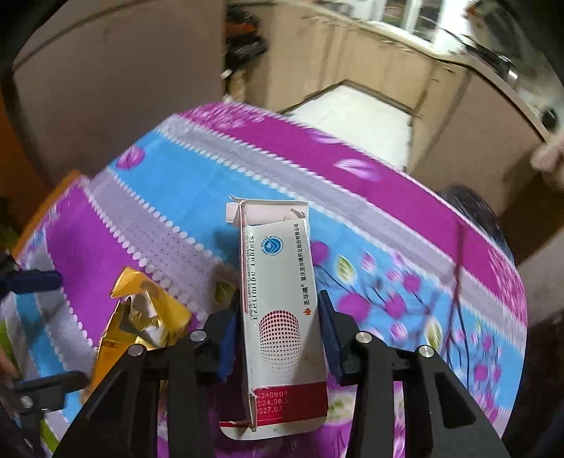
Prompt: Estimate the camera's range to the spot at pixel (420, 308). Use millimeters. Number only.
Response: 138

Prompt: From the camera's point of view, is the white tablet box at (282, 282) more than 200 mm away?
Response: No.

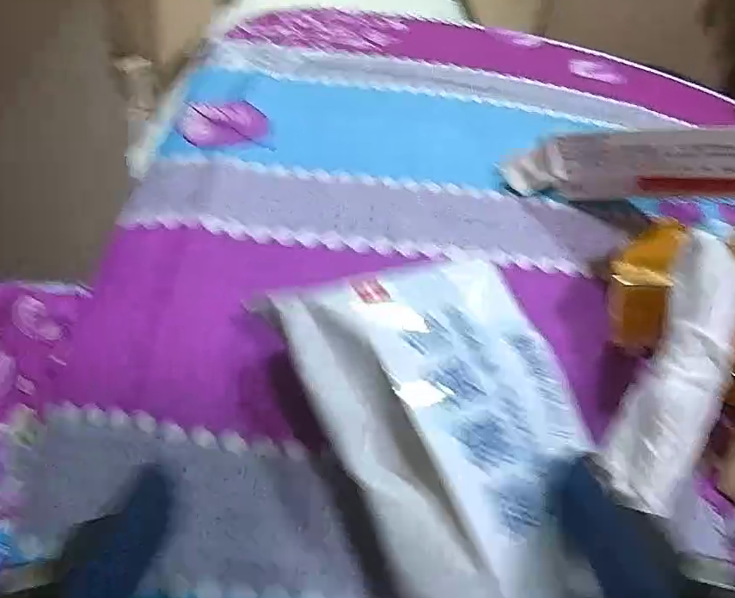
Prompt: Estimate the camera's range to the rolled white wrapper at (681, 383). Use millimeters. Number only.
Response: 122

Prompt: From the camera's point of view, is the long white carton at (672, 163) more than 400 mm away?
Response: No.

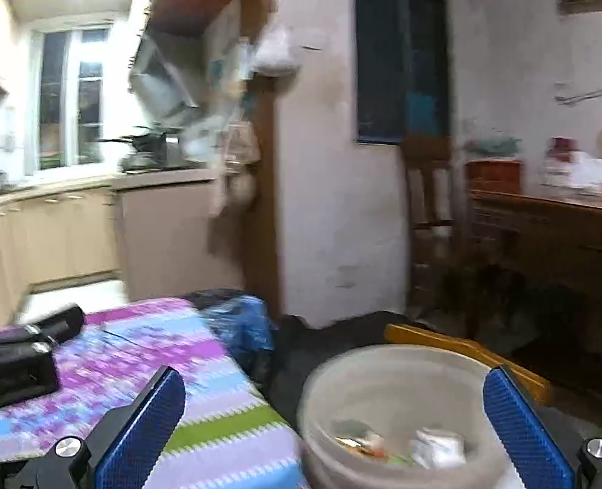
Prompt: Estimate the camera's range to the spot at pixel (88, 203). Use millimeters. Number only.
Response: 2555

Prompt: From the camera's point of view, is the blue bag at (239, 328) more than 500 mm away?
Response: Yes.

